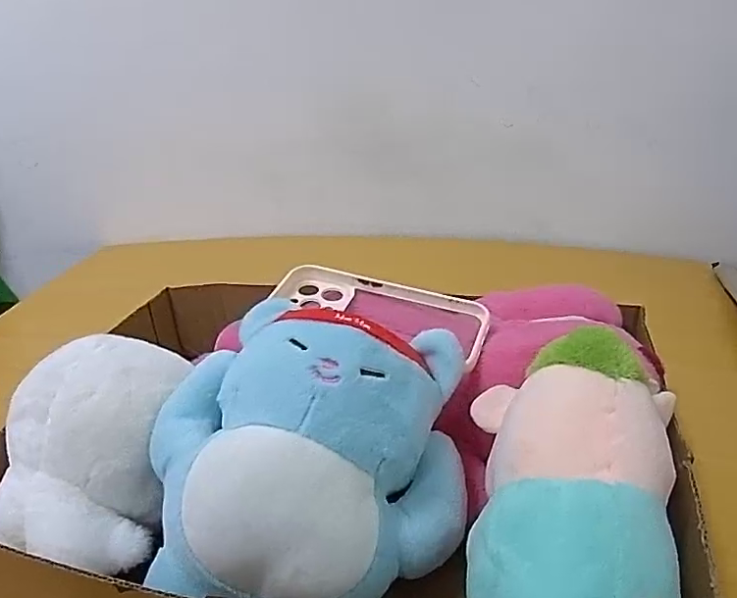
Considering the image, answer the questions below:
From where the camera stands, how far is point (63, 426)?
312 millimetres

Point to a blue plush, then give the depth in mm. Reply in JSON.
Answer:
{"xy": [299, 488], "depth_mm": 261}

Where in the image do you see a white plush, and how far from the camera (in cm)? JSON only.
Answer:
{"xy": [83, 438], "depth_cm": 31.1}

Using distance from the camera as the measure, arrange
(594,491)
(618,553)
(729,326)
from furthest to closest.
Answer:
(729,326)
(594,491)
(618,553)

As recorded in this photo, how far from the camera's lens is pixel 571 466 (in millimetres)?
243

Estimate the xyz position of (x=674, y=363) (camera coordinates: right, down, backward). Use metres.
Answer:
(0.313, 0.055, -0.562)

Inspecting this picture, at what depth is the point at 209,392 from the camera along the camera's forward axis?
32.7cm

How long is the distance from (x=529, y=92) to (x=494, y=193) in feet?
0.56

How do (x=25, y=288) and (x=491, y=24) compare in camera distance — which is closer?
(x=491, y=24)

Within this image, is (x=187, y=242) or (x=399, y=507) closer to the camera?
(x=399, y=507)

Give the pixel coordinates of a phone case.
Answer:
[387,308]

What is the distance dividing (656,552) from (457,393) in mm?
170

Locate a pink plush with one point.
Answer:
[525,322]

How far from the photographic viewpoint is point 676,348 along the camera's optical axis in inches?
23.31

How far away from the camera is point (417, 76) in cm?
88.3

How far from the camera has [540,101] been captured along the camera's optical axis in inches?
33.75

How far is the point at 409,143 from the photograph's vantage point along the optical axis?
36.39 inches

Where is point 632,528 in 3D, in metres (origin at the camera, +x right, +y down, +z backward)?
(0.107, 0.090, -0.215)

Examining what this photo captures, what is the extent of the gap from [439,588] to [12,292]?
1.23m

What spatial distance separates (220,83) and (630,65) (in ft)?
2.09

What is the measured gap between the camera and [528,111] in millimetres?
866
